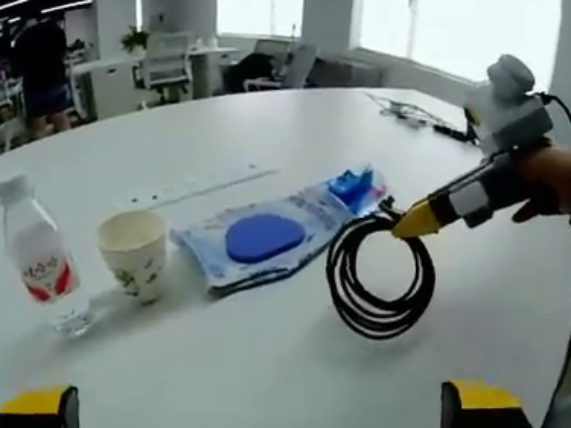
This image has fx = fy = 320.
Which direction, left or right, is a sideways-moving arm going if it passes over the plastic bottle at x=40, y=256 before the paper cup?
right
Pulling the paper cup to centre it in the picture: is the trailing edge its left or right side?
left
